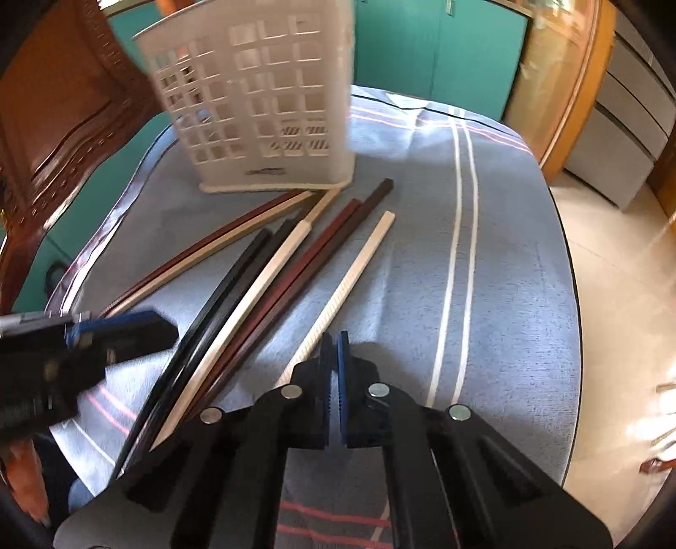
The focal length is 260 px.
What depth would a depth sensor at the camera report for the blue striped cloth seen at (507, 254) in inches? 5.8
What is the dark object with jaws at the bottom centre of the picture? It is a gripper with two black jaws.
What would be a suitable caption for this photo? A robot gripper reaches toward sticks laid out on a cloth-covered table.
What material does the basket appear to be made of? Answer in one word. Plastic
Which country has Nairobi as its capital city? Nairobi is the capital city of Kenya.
